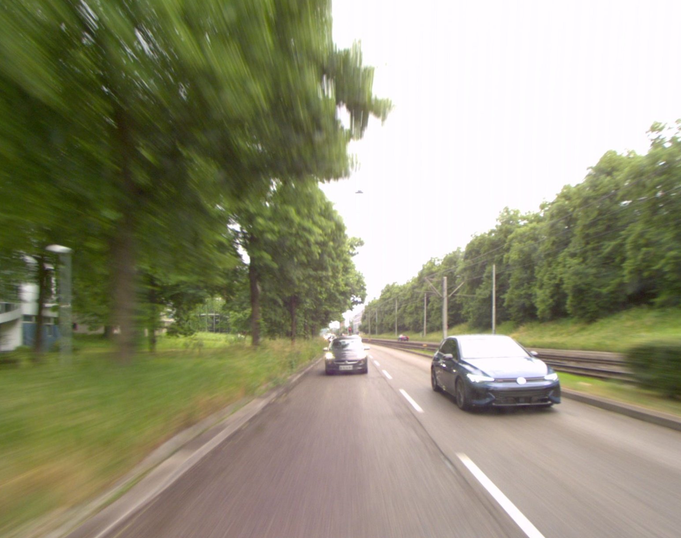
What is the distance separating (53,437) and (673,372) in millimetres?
9690

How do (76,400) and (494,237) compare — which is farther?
(494,237)

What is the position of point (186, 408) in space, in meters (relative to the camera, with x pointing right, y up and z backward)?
(-2.28, -2.07, -5.74)

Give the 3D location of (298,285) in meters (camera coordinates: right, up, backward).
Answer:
(-1.86, -0.82, -18.53)

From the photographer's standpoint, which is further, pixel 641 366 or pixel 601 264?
pixel 601 264

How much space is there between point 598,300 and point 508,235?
2287cm

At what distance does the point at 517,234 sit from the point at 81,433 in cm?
5858

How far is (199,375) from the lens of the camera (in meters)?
7.55

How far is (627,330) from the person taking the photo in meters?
32.1

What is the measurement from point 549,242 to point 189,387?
48.5 m

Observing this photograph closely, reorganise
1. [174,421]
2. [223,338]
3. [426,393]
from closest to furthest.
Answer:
[174,421]
[426,393]
[223,338]

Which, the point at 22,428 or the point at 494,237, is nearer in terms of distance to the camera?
the point at 22,428

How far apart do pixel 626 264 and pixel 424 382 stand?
102ft

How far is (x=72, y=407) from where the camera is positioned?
4247 mm

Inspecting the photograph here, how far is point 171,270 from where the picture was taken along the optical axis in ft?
26.4

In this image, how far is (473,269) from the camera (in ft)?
218

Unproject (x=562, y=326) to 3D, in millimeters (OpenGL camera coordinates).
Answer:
(23822, -6172, -42171)

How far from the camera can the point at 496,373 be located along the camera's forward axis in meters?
7.94

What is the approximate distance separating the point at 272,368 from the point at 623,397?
8738 millimetres

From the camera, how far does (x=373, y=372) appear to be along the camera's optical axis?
15.8 meters

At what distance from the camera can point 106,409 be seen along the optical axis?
4.60 metres

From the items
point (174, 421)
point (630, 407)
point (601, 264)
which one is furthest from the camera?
point (601, 264)

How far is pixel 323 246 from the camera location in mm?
18747
